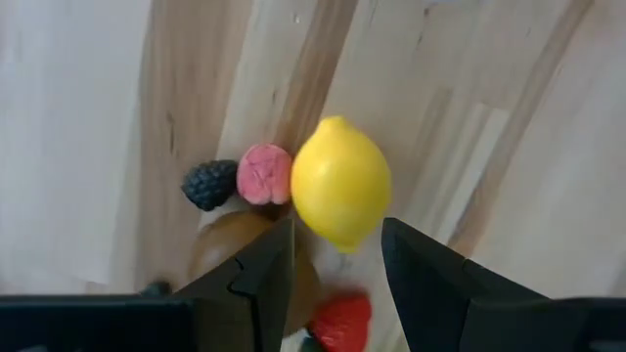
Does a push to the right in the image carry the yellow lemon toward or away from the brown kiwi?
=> Away from
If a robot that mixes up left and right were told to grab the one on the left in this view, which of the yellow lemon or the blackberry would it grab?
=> The yellow lemon
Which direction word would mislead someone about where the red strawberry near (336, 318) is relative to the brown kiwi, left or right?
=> Left
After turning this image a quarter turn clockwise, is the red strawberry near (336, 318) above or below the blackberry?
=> Below
